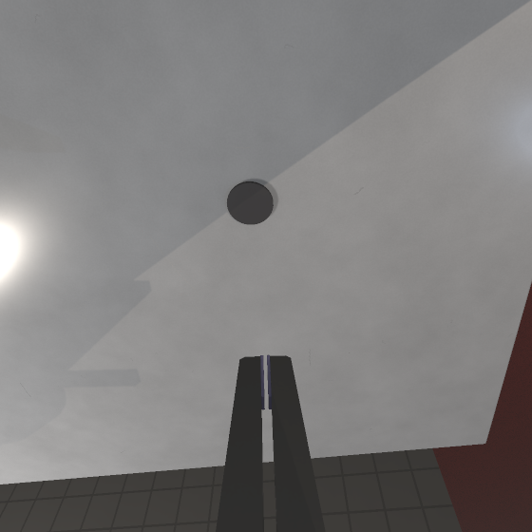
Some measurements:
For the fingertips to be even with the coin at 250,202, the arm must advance 4.3 inches.
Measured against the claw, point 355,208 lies right.
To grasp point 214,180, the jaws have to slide left.
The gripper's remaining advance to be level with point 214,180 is 4.4 inches.
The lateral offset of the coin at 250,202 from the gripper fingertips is 0.2 inches to the left.
